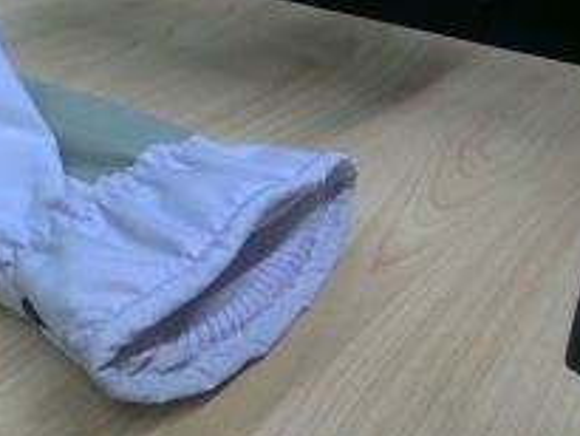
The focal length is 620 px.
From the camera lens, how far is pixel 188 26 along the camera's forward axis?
0.41 meters

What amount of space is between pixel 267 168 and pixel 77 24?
0.950 ft

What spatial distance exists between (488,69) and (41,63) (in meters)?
0.26

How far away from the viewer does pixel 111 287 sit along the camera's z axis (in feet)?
0.47

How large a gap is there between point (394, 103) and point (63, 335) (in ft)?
0.76

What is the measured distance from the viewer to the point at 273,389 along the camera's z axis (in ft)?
0.54

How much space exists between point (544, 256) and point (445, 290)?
4.4 cm

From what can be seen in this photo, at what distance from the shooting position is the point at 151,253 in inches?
6.23

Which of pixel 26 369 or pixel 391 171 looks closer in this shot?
pixel 26 369

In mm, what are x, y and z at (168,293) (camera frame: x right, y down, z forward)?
(-29, 18, 144)

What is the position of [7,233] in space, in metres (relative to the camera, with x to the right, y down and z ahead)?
(-0.079, 0.004, 0.163)

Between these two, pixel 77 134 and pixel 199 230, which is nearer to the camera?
pixel 199 230

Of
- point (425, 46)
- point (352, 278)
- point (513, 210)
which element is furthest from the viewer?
point (425, 46)

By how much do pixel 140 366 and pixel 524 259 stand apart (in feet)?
0.46

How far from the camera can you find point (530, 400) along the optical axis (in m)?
0.17

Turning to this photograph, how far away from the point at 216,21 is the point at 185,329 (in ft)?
1.04

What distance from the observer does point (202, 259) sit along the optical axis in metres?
0.15

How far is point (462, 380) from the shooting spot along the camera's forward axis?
0.567 feet

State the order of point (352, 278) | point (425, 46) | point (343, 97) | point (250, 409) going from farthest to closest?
point (425, 46), point (343, 97), point (352, 278), point (250, 409)

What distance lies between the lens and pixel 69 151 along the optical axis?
217 millimetres

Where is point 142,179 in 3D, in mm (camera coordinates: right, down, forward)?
(-46, -12, 185)

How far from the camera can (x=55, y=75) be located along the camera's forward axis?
0.33m

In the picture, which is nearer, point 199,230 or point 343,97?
point 199,230
